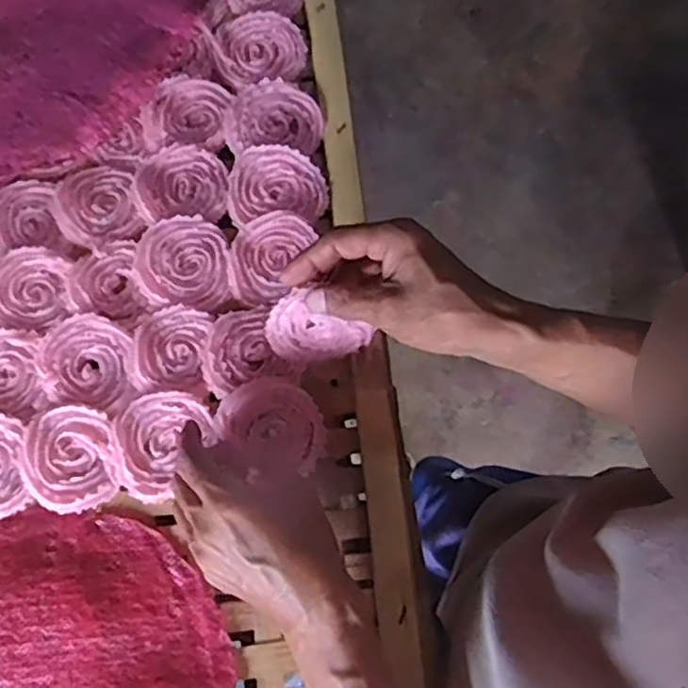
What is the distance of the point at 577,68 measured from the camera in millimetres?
1581

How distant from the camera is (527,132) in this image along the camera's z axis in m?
1.564

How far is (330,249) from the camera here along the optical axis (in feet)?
1.418

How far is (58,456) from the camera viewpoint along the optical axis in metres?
0.488

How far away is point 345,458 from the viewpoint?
51.3 centimetres

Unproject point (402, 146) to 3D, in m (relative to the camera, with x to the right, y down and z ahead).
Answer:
(0.129, -0.433, 1.516)

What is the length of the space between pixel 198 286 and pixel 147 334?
0.172 ft

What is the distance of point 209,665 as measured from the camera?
45.4cm

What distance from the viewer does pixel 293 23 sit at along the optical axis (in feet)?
1.948

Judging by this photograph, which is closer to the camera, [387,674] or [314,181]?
[387,674]

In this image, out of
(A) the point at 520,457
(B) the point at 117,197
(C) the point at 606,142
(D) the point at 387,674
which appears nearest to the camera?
(D) the point at 387,674

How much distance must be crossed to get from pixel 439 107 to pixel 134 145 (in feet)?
3.754

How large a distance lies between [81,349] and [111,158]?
16.2 cm

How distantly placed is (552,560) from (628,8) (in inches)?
60.66

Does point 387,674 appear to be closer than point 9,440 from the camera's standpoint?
Yes

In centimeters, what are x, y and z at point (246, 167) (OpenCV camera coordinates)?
(-7.8, -14.2, 55.5)

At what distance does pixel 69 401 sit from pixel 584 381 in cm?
35.7

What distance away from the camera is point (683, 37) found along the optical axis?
1.533m

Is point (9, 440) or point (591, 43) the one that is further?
point (591, 43)

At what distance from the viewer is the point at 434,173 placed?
151.3cm

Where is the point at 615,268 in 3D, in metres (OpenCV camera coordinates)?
(0.576, -0.161, 1.463)

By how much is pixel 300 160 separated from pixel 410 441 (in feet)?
2.994

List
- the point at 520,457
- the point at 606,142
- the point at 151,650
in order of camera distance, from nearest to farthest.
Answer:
the point at 151,650 < the point at 520,457 < the point at 606,142
